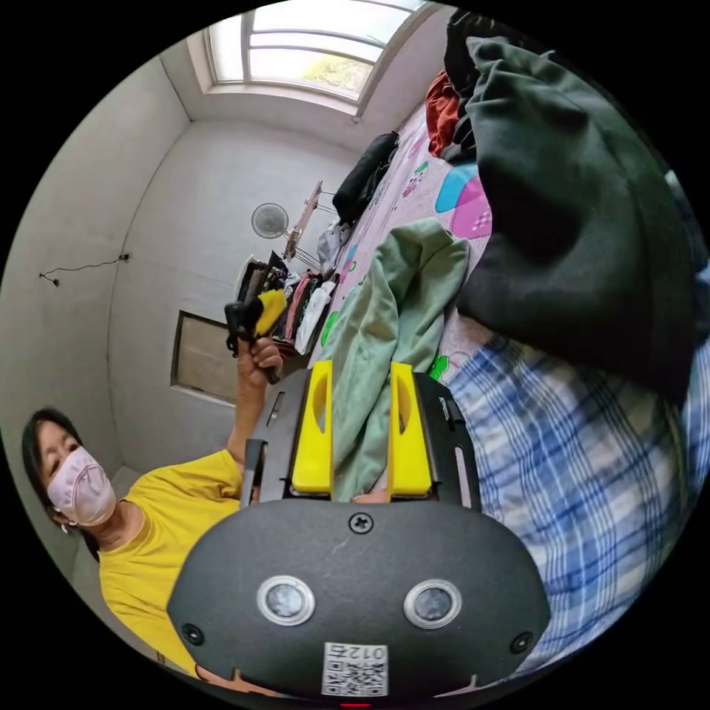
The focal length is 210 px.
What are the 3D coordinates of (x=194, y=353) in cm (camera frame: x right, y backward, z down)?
(-260.1, -280.0, -14.5)

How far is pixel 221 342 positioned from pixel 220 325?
27.2 cm

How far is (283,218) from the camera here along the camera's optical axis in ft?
5.456

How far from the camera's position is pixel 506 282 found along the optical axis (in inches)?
6.51

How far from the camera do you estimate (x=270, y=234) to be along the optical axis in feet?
5.548

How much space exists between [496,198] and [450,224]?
17.5 cm

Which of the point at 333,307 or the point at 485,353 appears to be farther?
the point at 333,307

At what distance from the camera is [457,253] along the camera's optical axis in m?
0.240

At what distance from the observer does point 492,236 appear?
0.203m

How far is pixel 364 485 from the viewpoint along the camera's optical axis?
0.275m

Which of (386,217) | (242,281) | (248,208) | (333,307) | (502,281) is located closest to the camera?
(502,281)

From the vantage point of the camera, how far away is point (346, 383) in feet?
1.211

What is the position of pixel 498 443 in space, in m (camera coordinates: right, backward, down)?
(0.125, -0.148, 0.070)

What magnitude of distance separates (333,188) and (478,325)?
3.508 m

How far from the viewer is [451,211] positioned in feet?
1.034

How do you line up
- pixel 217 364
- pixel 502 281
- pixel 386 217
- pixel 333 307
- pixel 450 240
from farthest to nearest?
pixel 217 364 → pixel 333 307 → pixel 386 217 → pixel 450 240 → pixel 502 281

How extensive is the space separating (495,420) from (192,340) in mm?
3772

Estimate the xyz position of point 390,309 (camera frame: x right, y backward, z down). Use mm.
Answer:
(53, -303, -80)

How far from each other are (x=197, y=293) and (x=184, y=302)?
277mm

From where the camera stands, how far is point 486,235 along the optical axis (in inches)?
8.87

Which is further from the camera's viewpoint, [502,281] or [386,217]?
[386,217]

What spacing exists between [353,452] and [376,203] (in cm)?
133.4
